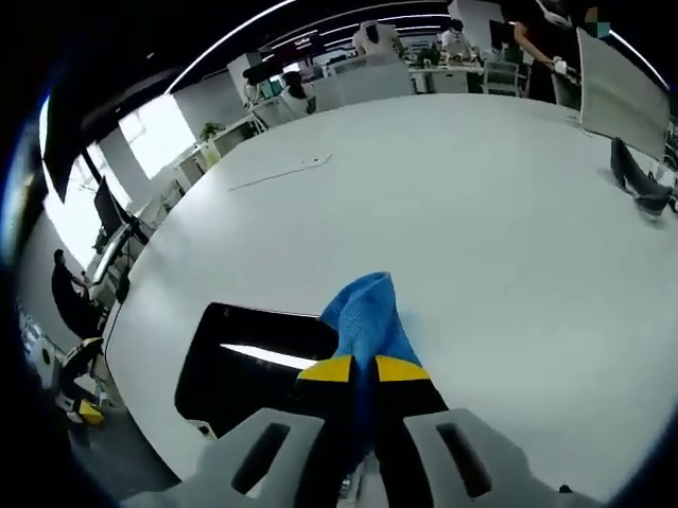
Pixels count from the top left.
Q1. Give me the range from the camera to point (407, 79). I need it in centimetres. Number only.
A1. 73.3

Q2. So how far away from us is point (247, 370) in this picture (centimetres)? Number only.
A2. 18.0

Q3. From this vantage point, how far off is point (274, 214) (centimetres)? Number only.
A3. 36.3

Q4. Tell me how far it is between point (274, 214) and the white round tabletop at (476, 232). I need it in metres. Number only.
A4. 0.304

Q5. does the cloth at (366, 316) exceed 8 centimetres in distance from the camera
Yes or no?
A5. Yes

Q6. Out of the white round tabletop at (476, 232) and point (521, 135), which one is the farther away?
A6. point (521, 135)

